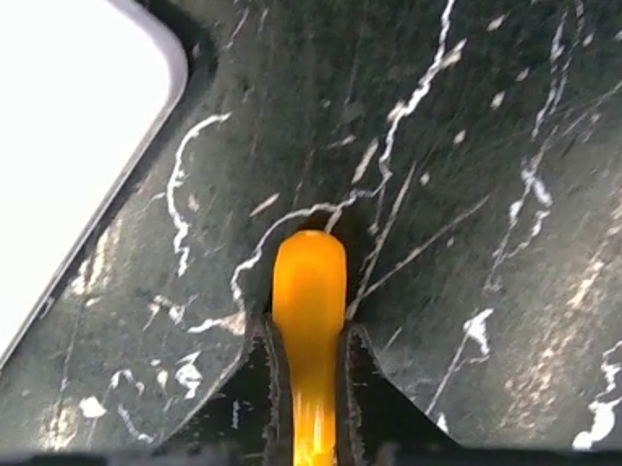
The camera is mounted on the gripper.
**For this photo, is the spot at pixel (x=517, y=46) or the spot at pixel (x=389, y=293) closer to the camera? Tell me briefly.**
Looks like the spot at pixel (x=517, y=46).

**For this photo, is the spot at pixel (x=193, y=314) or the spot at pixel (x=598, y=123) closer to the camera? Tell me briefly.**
Looks like the spot at pixel (x=598, y=123).

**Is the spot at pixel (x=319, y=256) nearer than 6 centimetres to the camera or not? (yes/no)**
No.

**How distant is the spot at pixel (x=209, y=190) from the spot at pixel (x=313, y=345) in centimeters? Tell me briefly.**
Roughly 4 centimetres in a straight line.

